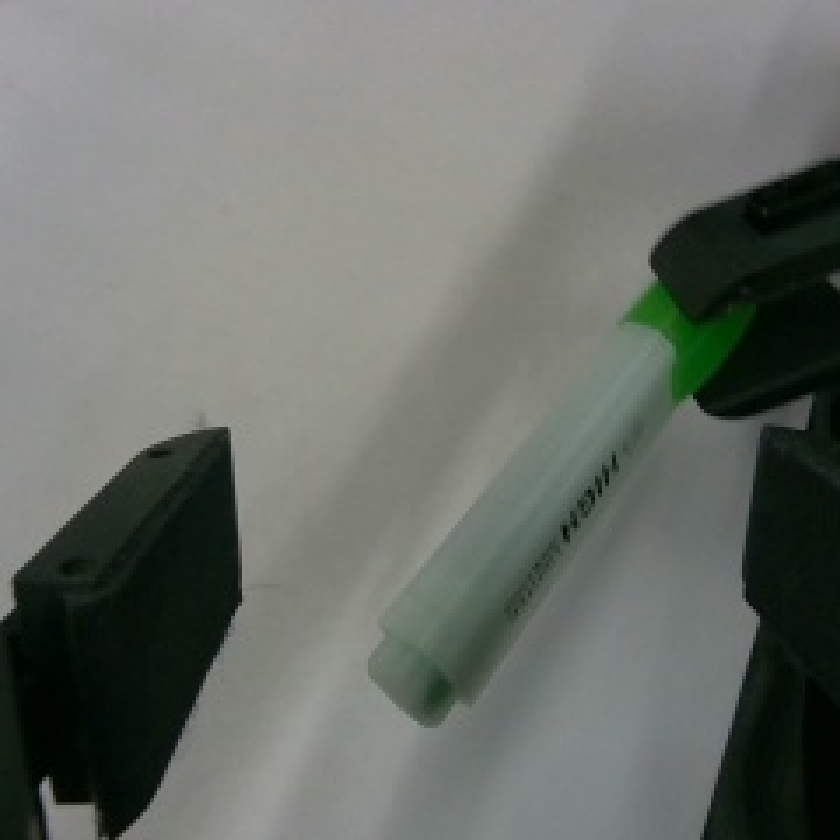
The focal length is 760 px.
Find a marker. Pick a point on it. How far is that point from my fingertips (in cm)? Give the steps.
Where the fingertips would meet: pixel (498, 470), depth ≈ 11.4 cm
Marker: pixel (456, 617), depth ≈ 12.7 cm
Ahead = object depth - fingertip depth = 12.7 - 11.4 = 1.3 cm
Right of the fingertips ≈ -0.6 cm
Down from the fingertips ≈ 2.6 cm
Total distance = sqrt(ahead^2 + right^2 + down^2) = sqrt(1.3^2 + (-0.6)^2 + 2.6^2) = 3.0 cm
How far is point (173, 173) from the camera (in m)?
0.228
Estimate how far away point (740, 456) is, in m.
0.227
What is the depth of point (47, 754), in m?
0.069
